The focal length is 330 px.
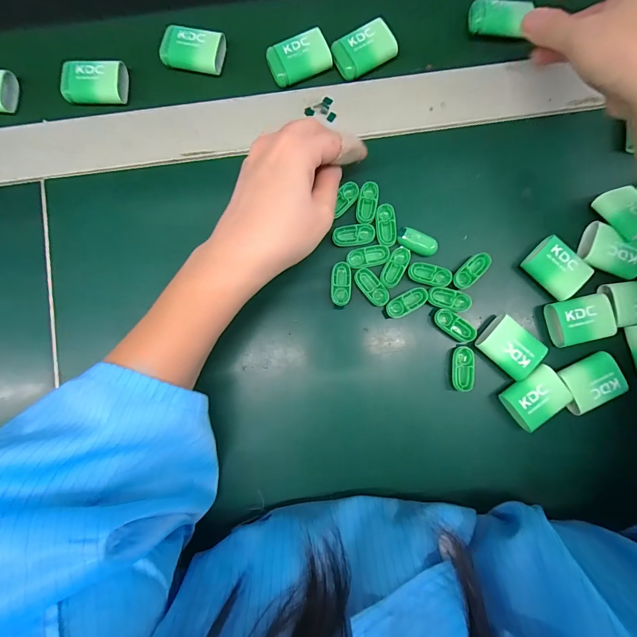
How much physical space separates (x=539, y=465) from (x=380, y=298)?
0.179 metres

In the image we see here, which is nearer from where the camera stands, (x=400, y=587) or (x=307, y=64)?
(x=400, y=587)

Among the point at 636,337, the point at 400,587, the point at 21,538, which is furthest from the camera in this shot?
the point at 636,337

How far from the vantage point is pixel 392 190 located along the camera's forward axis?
28.8 centimetres

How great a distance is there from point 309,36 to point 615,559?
0.428 metres

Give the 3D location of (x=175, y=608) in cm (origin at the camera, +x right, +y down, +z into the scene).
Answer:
(-7.3, 14.8, 17.0)

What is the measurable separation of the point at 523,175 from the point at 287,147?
211mm

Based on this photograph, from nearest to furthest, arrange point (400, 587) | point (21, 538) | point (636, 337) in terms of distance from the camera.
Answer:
1. point (21, 538)
2. point (400, 587)
3. point (636, 337)

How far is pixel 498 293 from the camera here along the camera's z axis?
0.276 m

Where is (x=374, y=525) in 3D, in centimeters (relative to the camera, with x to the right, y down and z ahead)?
(3.7, 13.8, 22.1)

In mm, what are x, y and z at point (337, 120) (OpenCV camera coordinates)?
(17, -170, 285)

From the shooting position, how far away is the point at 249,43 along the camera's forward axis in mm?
340

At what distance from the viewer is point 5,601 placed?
0.458 feet

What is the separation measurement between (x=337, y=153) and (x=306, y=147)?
31 mm

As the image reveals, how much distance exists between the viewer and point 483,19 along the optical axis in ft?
0.922

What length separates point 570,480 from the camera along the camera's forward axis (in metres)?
0.254

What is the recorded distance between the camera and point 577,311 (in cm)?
25.5

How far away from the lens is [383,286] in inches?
10.42

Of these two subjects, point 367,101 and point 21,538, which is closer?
point 21,538

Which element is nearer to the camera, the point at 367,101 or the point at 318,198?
the point at 318,198

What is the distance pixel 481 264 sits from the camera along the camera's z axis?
0.266 meters

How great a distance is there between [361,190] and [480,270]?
0.378 ft

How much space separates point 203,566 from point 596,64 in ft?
1.319
